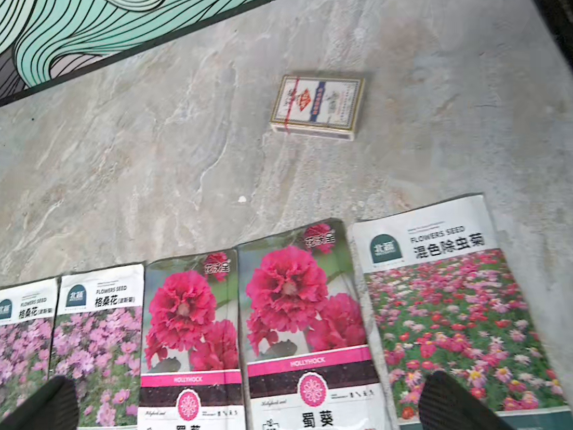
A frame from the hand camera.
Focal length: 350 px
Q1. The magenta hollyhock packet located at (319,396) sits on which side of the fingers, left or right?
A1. Right, I think.

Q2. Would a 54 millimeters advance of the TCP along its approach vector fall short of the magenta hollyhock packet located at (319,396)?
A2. Yes

